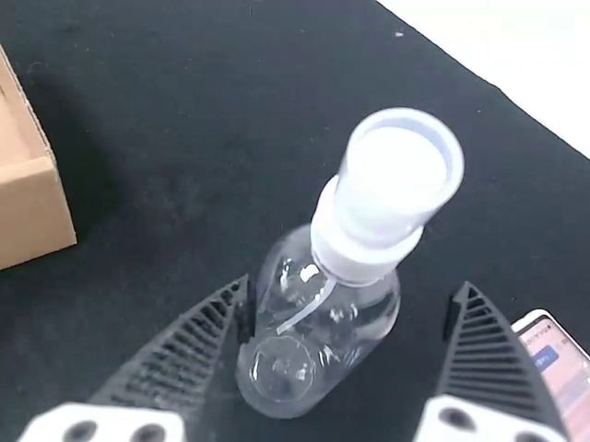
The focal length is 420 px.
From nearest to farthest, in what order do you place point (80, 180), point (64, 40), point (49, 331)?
point (49, 331) < point (80, 180) < point (64, 40)

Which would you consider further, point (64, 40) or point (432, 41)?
point (432, 41)

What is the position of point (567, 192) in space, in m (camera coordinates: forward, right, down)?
(0.285, 0.188, -0.016)

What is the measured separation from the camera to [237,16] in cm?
33.2

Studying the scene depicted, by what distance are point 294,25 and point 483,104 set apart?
161 millimetres

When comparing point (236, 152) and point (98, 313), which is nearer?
point (98, 313)

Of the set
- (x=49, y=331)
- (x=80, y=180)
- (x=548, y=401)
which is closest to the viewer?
(x=548, y=401)

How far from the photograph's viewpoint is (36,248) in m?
0.18

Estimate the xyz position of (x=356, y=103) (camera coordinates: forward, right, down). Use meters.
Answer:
(0.296, 0.047, -0.080)

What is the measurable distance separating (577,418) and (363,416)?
102 mm

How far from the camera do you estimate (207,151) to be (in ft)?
0.81

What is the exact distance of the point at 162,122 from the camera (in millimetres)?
253

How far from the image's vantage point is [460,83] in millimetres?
333

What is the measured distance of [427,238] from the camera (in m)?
0.24

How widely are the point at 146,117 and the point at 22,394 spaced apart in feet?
0.52

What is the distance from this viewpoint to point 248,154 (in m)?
0.25

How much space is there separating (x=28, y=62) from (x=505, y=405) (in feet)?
1.00

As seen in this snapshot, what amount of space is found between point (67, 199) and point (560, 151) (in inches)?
12.96

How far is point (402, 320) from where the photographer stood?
0.21 meters

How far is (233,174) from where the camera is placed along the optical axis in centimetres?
24.0

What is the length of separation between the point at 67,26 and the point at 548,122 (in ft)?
1.19

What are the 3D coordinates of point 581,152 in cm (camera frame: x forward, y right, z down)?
(31.9, 22.2, -4.9)

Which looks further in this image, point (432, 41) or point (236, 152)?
point (432, 41)
